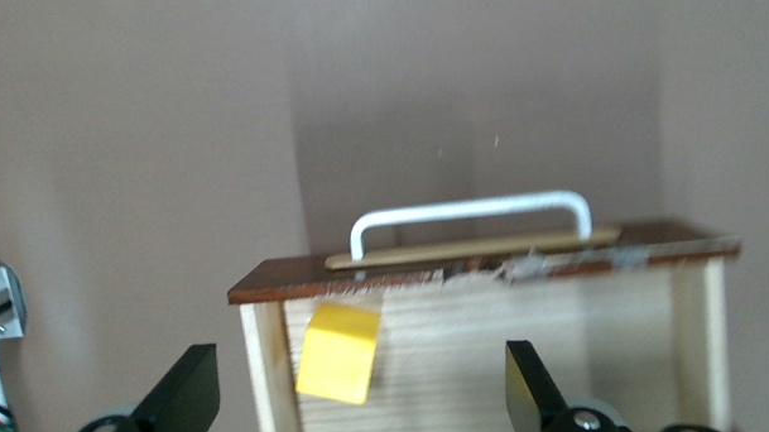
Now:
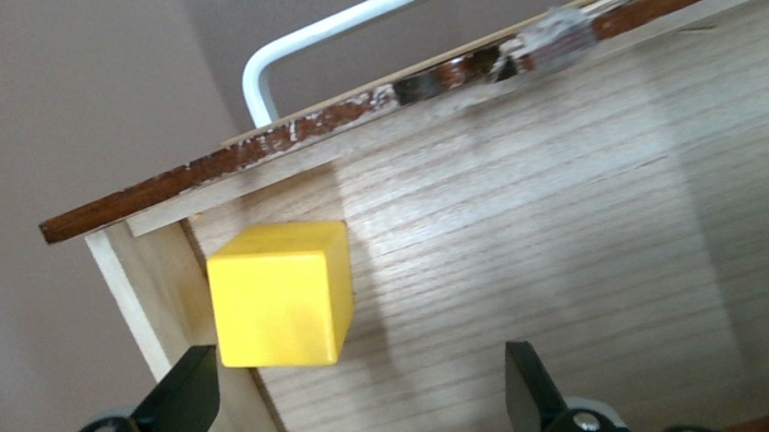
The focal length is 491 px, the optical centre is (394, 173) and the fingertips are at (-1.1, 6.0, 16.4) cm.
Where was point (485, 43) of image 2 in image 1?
[493, 256]
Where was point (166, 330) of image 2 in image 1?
[266, 361]
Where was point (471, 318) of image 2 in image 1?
[441, 390]
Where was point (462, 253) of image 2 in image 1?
[447, 349]
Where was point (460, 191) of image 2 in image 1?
[455, 313]
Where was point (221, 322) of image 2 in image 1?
[304, 366]
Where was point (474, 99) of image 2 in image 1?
[479, 279]
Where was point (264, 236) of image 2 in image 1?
[336, 318]
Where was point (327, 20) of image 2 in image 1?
[407, 213]
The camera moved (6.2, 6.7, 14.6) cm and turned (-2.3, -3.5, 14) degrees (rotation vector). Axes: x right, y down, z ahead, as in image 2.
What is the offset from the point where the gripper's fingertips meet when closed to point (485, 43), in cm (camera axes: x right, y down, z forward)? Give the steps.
Same point in image 1: (493, 256)
Lens distortion: small
Corrected for the turn = (493, 256) rotated by (2.3, 3.5, -14) degrees = (539, 207)
Shift in y = 207 − 43 = 164 px
Pixels from centre = 207 − 173 = 34 px
Depth = (focal length × move down − pixels from centre × move ahead) / shift = (491 × 6.7 − 34 × 14.6) / 164 = (3289.7 − 496.4) / 164 = 2793.3 / 164 = 17.0 cm
Right of the camera = (x − centre x) × depth / focal length = (485 − 394) × 17.0 / 491 = 3.2 cm
Down from the camera = (y − centre y) × depth / focal length = (43 − 173) × 17.0 / 491 = -4.5 cm
From the fingertips = (right, down, depth) − fingertips = (3.2, -4.5, 17.0) − (-1.1, 6.0, 16.4) = (4.3, -10.5, 0.6) cm
If I closed now, would that point be between the fingertips? no
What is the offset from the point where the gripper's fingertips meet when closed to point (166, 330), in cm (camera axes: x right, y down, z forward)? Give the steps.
Same point in image 1: (266, 361)
Lens distortion: small
Corrected for the turn = (266, 361) rotated by (2.3, 3.5, -14) degrees = (344, 358)
Shift in x = 344 − 166 = 178 px
Pixels from centre = 344 − 394 = -50 px
Depth = (focal length × move right − pixels from centre × move ahead) / shift = (491 × 6.2 − (-50) × 14.6) / 178 = (3044.2 − (-730)) / 178 = 3774.2 / 178 = 21.2 cm
Right of the camera ≈ -10.0 cm
Down from the camera ≈ 6.8 cm
From the fingertips = (right, down, depth) − fingertips = (-10.0, 6.8, 21.2) − (-1.1, 6.0, 16.4) = (-8.9, 0.8, 4.8) cm
If I closed now, would that point be between the fingertips? no
